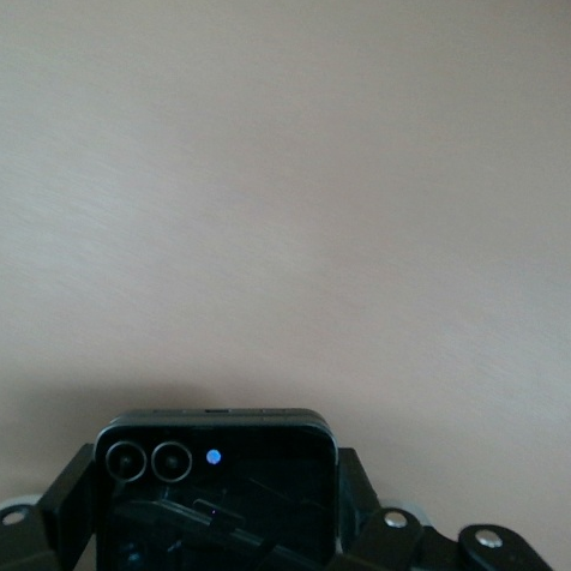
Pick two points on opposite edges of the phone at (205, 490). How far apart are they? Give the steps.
True size ≈ 6.8 cm
Endpoints: (96, 490), (337, 490)
Apparent size = 337 - 96 = 241 px
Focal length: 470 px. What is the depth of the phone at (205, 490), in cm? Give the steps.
Depth = focal length · true size / apparent size = 470 · 6.8 / 241 = 13.3 cm
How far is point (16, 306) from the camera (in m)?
0.176
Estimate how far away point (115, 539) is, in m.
0.129
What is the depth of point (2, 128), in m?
0.177
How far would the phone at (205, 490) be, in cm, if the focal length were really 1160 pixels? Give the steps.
Depth = focal length · true size / apparent size = 1160 · 6.8 / 241 = 32.7 cm
